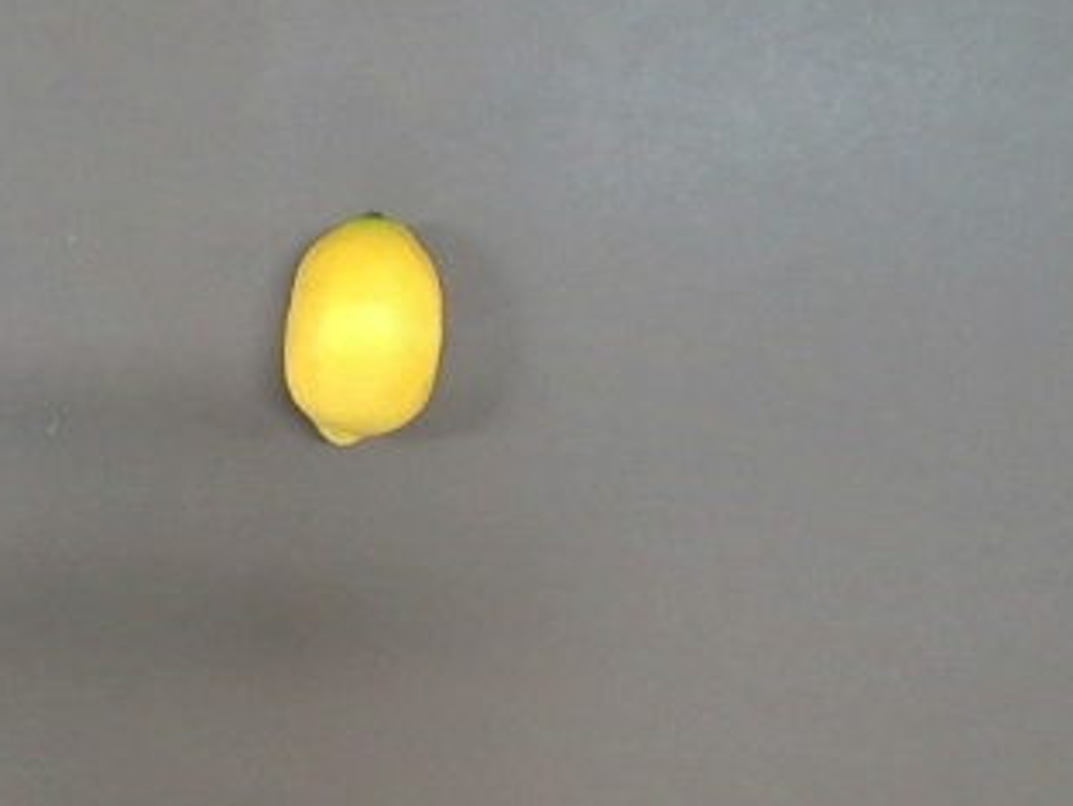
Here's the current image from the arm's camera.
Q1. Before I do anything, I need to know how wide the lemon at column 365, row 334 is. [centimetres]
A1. 6.0 cm.

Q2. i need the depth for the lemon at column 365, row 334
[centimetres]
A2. 50.3 cm.

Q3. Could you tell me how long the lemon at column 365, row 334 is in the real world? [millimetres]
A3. 85 mm.

